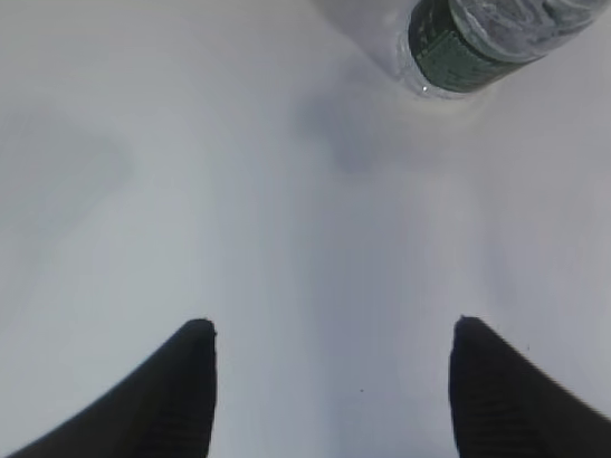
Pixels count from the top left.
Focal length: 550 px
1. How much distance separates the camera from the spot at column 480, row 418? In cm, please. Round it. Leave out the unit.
10
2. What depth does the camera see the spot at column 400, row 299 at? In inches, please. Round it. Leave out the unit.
12
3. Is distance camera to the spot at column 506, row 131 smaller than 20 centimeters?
No.
